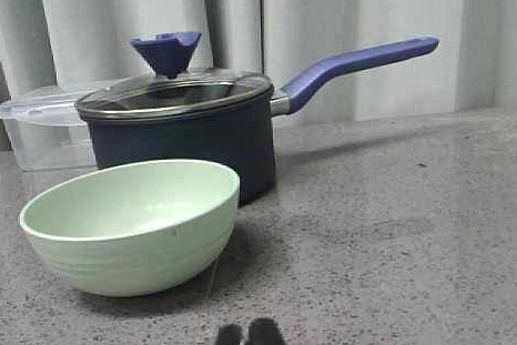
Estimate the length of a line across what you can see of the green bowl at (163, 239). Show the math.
Actual span ≈ 11.5 cm
Opposite edges: (35, 249), (236, 209)
Span in pixels = √((236 − 35)² + (249 − 209)²) = 205 px
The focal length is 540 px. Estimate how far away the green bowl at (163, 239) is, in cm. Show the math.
Depth = focal length × actual span / span in pixels = 540 × 11.5 / 205 = 30.3 cm
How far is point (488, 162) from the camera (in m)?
0.48
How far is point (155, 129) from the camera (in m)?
0.41
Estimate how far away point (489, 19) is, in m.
0.64
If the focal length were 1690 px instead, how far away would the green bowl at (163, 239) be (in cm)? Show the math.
Depth = focal length × actual span / span in pixels = 1690 × 11.5 / 205 = 94.8 cm
